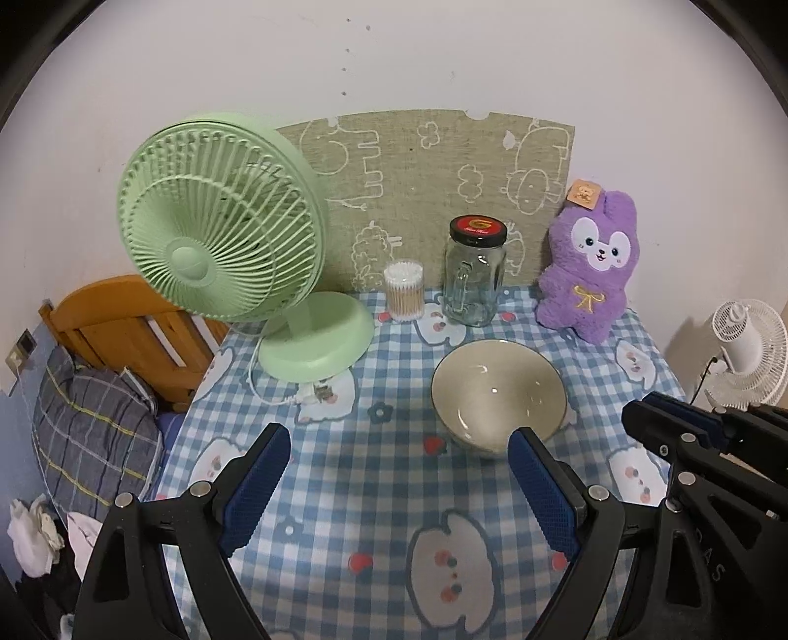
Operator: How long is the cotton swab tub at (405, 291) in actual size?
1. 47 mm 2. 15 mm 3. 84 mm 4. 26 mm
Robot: 3.
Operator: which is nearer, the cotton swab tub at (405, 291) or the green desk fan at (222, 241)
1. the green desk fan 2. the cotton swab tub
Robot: 1.
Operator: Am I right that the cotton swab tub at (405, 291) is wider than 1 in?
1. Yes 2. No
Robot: 1.
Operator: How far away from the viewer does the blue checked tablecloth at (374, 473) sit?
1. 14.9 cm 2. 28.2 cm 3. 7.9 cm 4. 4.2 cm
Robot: 2.
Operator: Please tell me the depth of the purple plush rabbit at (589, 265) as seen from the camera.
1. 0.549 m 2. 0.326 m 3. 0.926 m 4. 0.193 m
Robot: 2.
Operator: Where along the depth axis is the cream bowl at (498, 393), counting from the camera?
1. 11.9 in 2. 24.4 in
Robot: 1.
